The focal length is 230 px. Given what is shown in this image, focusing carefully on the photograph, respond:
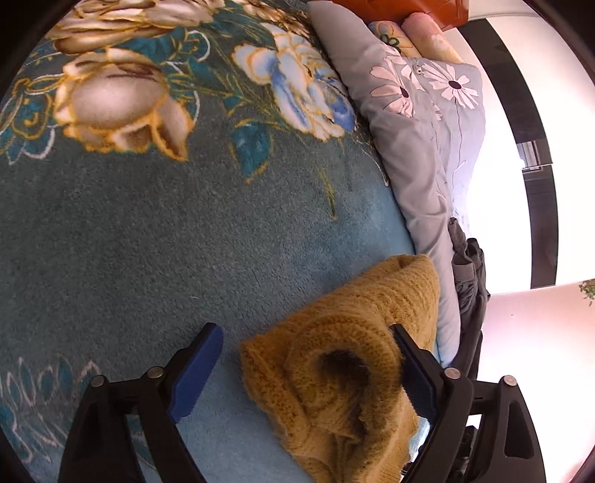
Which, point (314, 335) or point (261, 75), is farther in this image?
point (261, 75)

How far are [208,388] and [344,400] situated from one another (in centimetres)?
7.3

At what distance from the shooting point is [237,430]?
109 mm

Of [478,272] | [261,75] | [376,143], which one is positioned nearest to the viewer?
[261,75]

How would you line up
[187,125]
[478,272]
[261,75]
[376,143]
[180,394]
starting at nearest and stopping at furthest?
[180,394]
[187,125]
[261,75]
[376,143]
[478,272]

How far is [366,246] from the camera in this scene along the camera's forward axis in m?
0.24

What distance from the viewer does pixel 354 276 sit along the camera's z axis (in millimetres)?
215

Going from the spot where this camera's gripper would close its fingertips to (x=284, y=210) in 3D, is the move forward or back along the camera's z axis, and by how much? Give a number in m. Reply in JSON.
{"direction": "forward", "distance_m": 0.033}

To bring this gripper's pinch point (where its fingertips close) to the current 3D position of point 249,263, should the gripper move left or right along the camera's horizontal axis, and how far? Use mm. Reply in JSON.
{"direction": "left", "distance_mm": 31}

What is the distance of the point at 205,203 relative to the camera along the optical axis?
0.12m

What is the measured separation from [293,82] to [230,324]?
0.789 ft

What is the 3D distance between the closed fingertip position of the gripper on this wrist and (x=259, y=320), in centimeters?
2.6

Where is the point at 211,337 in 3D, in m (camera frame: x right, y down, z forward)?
(-0.042, 0.036, 0.097)

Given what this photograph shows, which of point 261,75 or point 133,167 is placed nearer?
point 133,167

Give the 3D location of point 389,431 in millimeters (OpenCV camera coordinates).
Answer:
(46, 89, 88)

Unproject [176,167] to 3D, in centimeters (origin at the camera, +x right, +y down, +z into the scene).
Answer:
(-7.1, -5.3, 11.0)

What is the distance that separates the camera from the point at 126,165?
0.09m

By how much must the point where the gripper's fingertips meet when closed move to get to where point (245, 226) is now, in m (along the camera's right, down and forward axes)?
(-0.034, -0.056, 0.008)

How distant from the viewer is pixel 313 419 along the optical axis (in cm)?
9.8

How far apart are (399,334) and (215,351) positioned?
0.09m

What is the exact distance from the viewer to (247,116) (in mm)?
149

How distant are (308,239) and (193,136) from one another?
0.370 ft

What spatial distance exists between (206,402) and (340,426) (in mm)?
74

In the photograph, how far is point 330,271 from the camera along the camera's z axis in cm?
19.0

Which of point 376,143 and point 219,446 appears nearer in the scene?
point 219,446

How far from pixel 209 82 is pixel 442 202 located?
37.1 centimetres

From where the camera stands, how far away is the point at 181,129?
0.11 m
